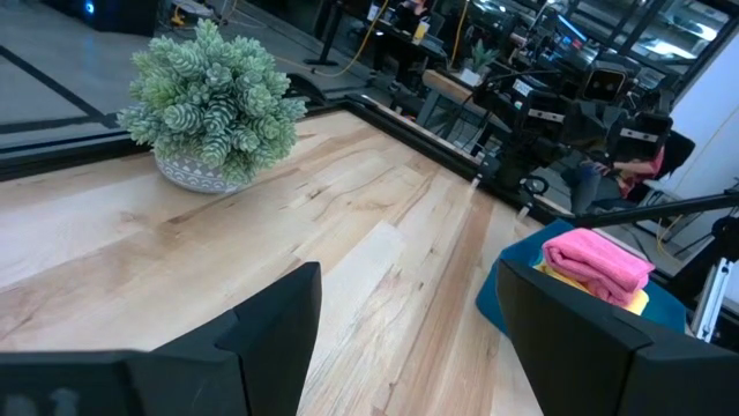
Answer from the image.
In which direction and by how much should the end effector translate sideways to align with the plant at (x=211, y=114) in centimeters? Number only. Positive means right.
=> -13.4
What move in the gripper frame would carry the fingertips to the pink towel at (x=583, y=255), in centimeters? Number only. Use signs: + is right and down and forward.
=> 19.9, 11.2, 23.6
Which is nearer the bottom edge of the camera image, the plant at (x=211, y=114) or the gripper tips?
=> the gripper tips
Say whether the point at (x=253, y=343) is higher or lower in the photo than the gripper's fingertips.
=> lower
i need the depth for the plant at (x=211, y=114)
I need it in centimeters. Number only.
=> 28.5
